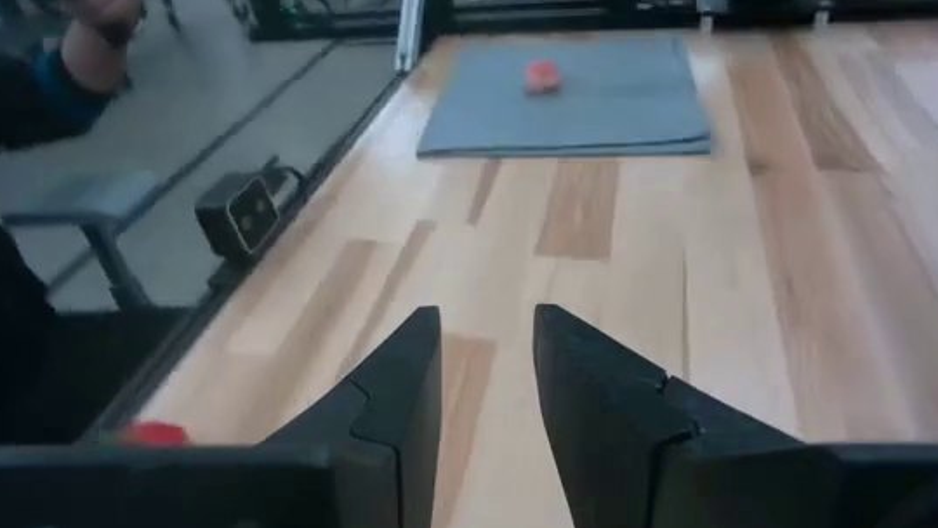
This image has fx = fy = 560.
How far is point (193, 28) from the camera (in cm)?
381.0
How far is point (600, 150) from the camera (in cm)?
44.0
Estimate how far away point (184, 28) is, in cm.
384.5
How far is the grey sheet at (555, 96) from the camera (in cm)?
50.6
